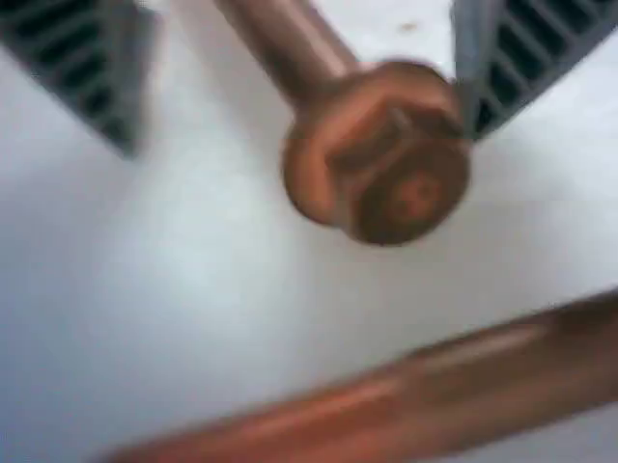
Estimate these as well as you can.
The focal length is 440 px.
Please compute the straight-line distance between the spot at <56, 116> and the spot at <117, 263>. Report lengths in meters. Number only.
=> 0.045
What's the distance from my viewpoint to the spot at <84, 258>? Report lengths in meters. Number only.
=> 0.133
How far is the spot at <226, 258> from where the picture was taken? Report lengths in meters. Number only.
=> 0.126
I'd like to know which is nearer the camera: the spot at <98, 265> or the spot at <56, 116>.
=> spot at <56, 116>
